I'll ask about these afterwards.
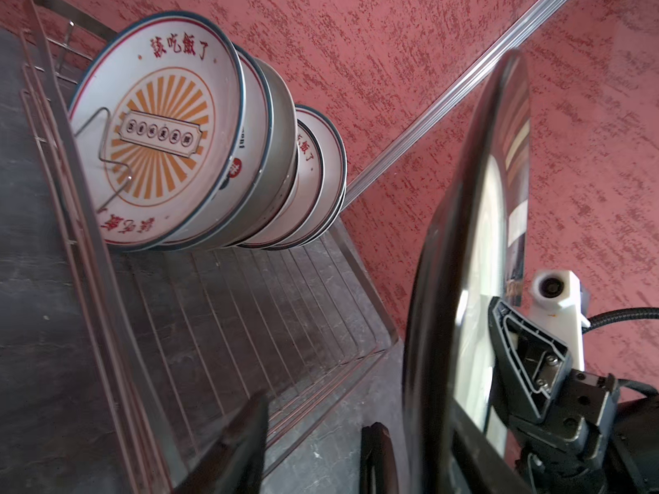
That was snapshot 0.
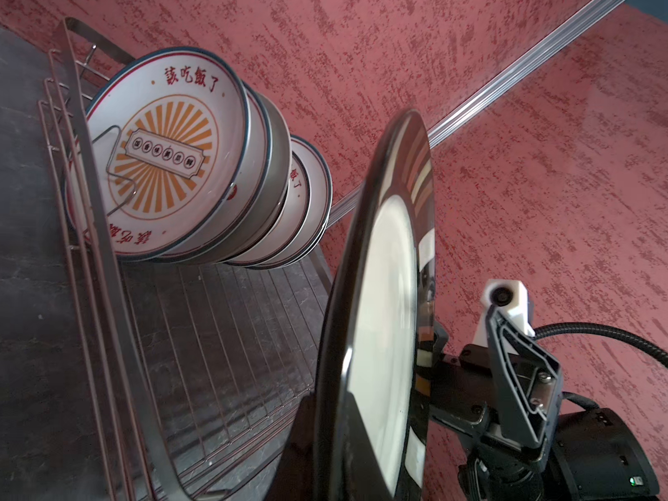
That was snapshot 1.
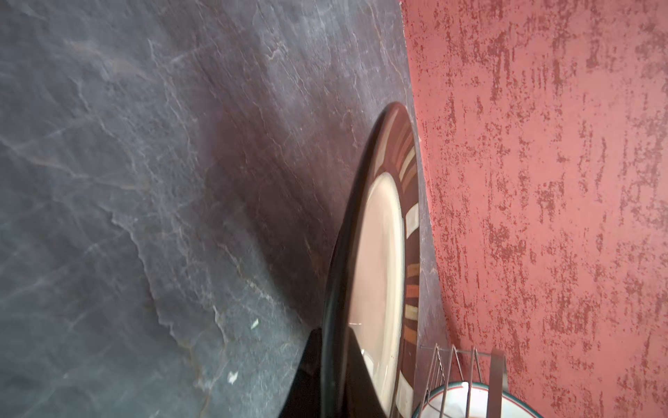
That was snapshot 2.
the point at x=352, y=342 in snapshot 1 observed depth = 6.8cm
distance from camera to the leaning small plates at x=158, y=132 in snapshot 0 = 26.3cm
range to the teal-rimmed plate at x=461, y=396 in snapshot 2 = 32.3cm
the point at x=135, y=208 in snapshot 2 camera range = 10.8cm
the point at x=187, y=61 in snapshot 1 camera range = 27.2cm
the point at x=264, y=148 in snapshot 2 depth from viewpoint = 16.2cm
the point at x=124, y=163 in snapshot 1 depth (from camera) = 27.8cm
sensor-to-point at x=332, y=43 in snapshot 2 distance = 22.3cm
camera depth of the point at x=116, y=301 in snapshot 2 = 10.3cm
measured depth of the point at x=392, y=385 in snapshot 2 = 18.4cm
